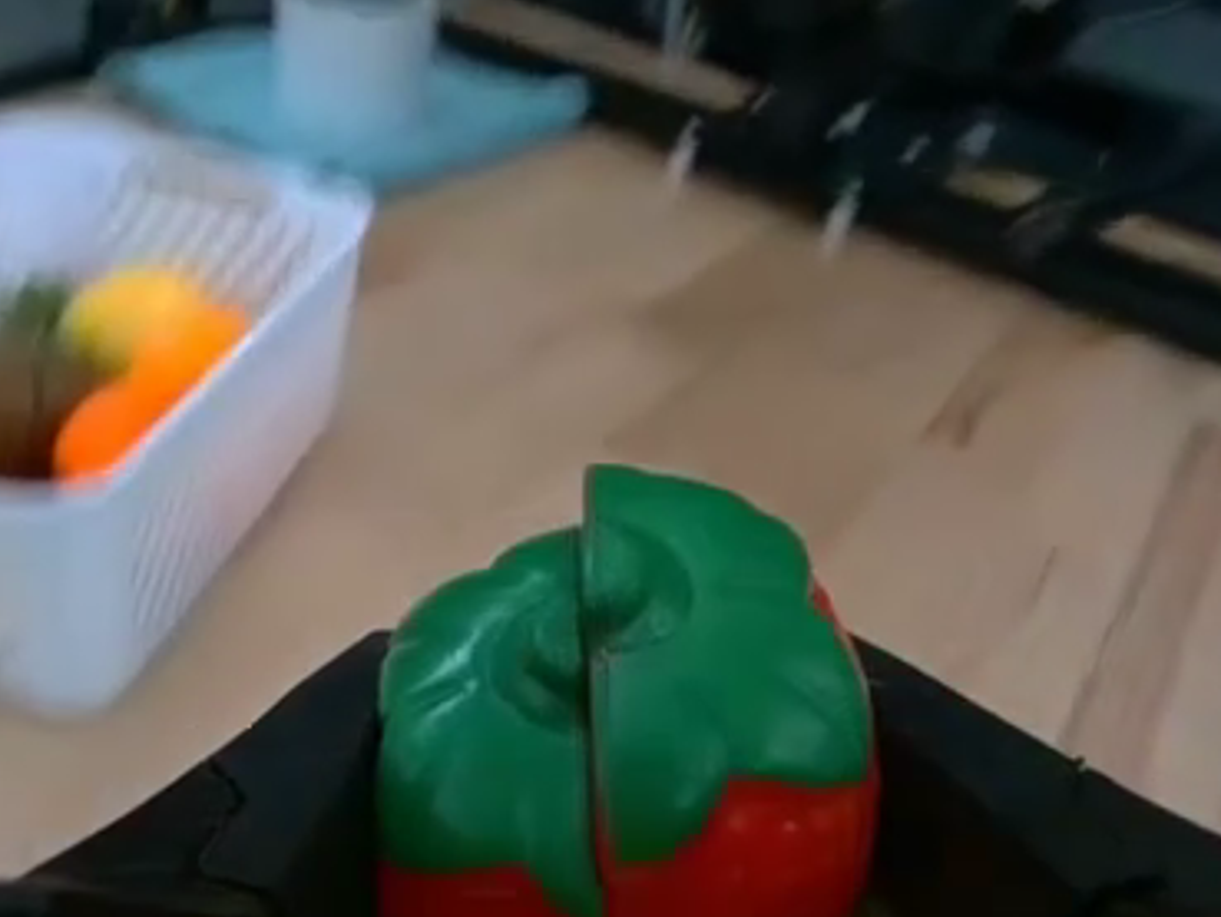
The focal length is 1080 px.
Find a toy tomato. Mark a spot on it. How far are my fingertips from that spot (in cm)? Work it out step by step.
Where the fingertips would meet: pixel (572, 676), depth ≈ 11.0 cm
Toy tomato: pixel (630, 739), depth ≈ 7.5 cm
Forward = object depth - fingertip depth = 7.5 - 11.0 = -3.5 cm
Right of the fingertips ≈ 0.1 cm
Down from the fingertips ≈ -0.2 cm
Distance = sqrt(forward^2 + right^2 + down^2) = sqrt((-3.5)^2 + 0.1^2 + (-0.2)^2) = 3.5 cm
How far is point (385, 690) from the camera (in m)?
0.087
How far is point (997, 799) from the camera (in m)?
0.067
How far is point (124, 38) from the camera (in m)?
0.684
